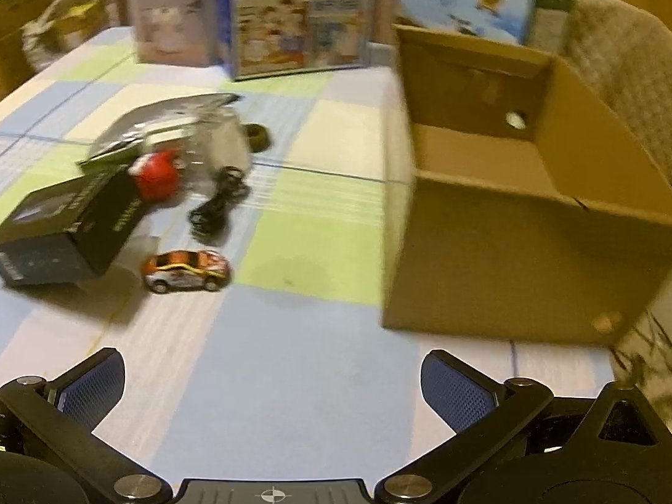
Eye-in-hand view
Could you estimate how far the cardboard box at pixel <531, 221> is from the camera? In m, please. Tell me briefly.
Roughly 0.243 meters from the viewpoint.
I need the width of the little red toy car at pixel <169, 272>. In m, please. Tell me briefly.
About 0.030 meters across.
camera to the little red toy car at pixel <169, 272> distance pls
In m, please. Tell me briefly.
Around 0.348 meters.
Report the longest visible dimension of the little red toy car at pixel <169, 272>. In m, please. Tell me briefly.
Roughly 0.068 meters at its longest.
